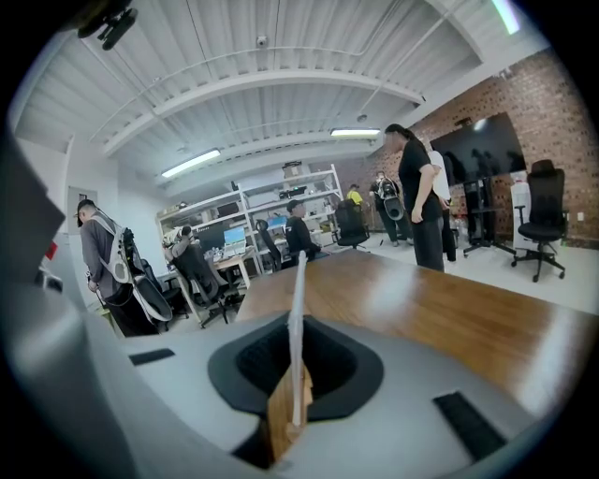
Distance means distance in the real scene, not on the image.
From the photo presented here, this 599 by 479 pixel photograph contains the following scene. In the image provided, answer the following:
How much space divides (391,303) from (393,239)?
296.9cm

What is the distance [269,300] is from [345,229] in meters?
2.312

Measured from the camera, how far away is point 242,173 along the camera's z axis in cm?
316.0

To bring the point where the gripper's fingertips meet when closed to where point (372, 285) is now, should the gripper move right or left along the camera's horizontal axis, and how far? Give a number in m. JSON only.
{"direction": "right", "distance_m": 0.227}

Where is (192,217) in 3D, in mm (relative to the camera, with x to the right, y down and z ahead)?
(-2600, -500, 2950)

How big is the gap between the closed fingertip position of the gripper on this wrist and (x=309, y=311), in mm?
289

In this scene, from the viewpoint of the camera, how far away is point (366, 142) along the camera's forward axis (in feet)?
11.560

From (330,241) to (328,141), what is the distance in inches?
113.23

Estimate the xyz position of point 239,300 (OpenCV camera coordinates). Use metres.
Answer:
(-0.769, 0.805, 1.645)

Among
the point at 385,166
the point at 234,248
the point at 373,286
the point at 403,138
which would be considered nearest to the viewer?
the point at 373,286

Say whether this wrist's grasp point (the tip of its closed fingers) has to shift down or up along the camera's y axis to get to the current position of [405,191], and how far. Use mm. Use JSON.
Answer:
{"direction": "up", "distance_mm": 409}

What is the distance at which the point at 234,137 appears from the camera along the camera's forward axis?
7.446 ft

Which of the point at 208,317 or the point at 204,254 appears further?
the point at 204,254

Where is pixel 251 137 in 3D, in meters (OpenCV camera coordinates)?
(-0.978, -2.065, 2.450)

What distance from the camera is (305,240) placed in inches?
67.57

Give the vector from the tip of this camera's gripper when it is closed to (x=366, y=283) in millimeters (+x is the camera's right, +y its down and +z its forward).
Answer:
(217, 91, 300)

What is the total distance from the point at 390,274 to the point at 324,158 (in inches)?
154.25

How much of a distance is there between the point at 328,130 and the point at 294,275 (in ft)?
11.800

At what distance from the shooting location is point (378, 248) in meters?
2.891

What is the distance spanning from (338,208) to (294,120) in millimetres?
1942

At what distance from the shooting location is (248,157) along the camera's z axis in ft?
9.803

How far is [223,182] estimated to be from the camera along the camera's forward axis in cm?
328.1

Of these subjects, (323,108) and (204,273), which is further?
(323,108)

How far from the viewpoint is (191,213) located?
276.5cm

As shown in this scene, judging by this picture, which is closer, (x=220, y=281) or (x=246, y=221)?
(x=220, y=281)

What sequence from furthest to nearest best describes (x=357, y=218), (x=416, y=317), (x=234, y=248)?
(x=357, y=218) → (x=234, y=248) → (x=416, y=317)

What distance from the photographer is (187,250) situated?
1282mm
